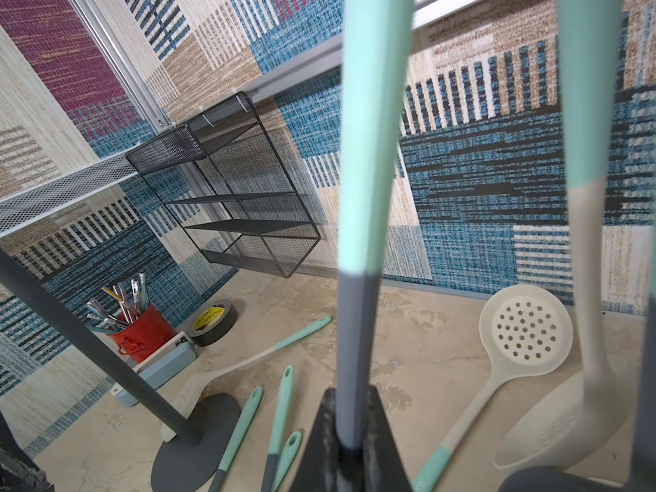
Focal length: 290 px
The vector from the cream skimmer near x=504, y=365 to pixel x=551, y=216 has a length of nineteen centimetres.
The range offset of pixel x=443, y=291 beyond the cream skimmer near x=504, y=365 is sixteen centimetres.
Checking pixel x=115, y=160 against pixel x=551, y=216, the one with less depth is pixel x=551, y=216.
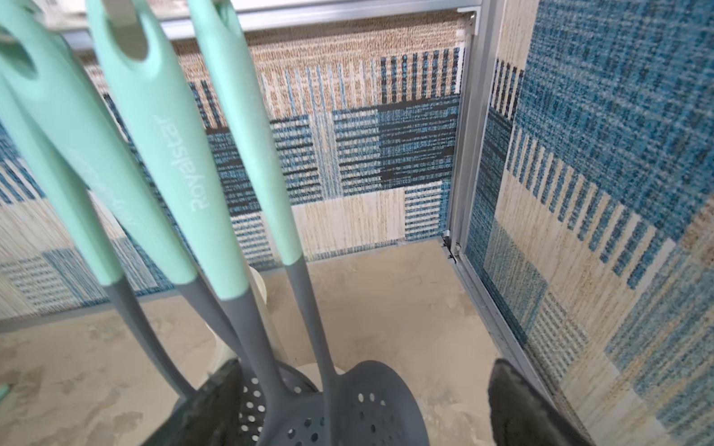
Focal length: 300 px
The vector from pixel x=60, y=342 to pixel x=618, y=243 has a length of seventy-five centimetres.
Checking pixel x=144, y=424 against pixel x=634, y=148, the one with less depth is pixel x=634, y=148.
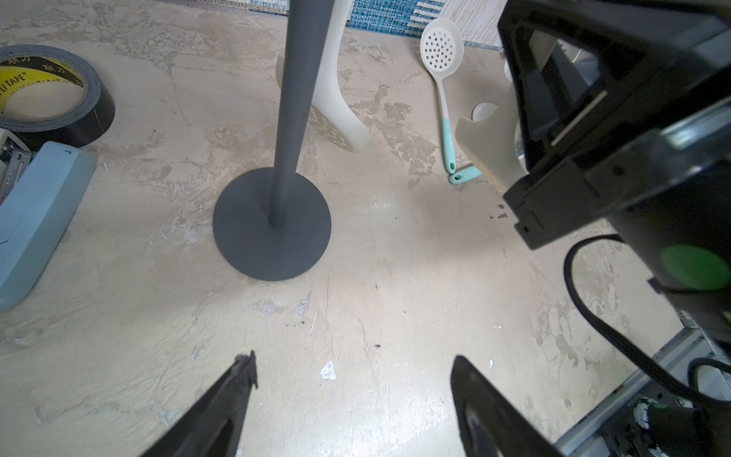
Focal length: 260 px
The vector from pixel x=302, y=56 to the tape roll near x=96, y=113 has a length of twenty-nine centimetres.
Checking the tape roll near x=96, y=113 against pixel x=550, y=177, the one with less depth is pixel x=550, y=177.
